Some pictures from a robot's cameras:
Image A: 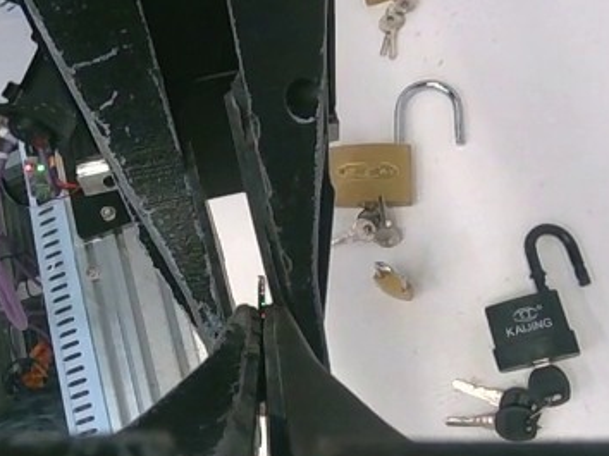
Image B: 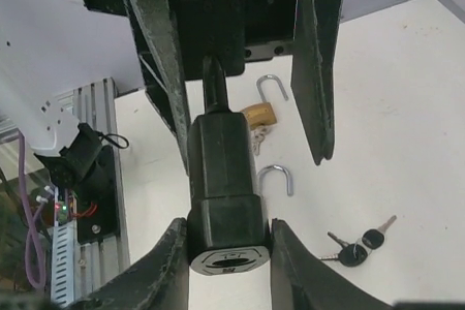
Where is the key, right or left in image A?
Right.

